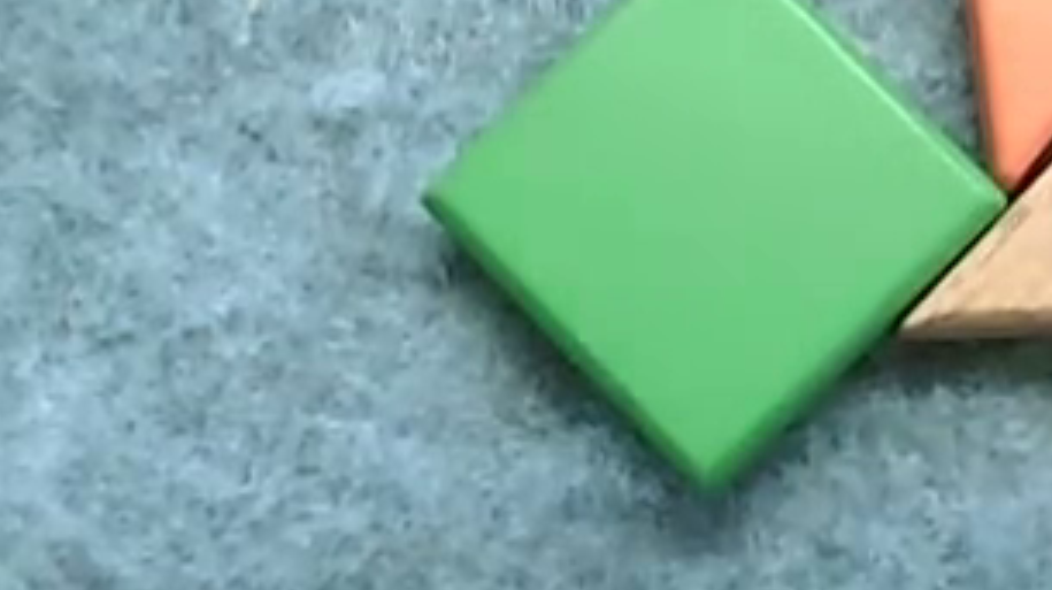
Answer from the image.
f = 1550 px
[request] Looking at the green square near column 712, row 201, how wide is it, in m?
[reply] 0.035
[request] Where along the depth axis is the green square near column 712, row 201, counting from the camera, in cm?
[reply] 12.8
